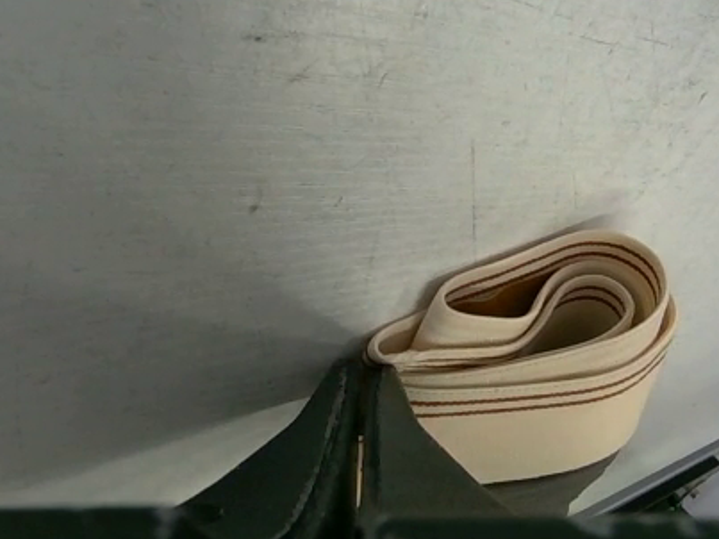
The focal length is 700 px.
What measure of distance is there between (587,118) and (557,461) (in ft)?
0.264

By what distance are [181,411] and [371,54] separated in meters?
0.073

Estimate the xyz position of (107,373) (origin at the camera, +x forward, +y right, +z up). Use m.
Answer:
(0.112, -0.040, -0.017)

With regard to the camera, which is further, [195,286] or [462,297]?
[462,297]

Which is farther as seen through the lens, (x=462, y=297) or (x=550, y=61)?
(x=462, y=297)

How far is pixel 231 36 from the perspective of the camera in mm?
84

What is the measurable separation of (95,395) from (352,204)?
0.052 meters

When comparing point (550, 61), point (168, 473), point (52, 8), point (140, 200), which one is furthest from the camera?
point (168, 473)

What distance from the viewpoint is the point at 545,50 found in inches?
4.50

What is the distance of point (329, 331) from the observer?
0.137m

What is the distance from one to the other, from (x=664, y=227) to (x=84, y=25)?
0.531ft

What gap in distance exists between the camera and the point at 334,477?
0.288 ft

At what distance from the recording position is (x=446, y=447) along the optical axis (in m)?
0.156

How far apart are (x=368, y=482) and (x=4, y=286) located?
5.2 cm

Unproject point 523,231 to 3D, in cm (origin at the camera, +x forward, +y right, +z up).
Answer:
(15.1, 3.6, 0.8)

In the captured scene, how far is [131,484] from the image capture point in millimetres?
138

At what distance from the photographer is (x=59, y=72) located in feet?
0.251

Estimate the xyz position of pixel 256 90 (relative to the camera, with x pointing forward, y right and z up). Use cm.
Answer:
(9.1, -1.3, 2.3)

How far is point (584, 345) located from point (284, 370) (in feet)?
0.214

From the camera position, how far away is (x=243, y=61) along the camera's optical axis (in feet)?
0.286

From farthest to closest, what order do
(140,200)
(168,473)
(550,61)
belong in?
(168,473)
(550,61)
(140,200)

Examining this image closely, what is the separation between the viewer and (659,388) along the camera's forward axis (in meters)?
0.308

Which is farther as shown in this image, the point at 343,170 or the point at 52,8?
the point at 343,170
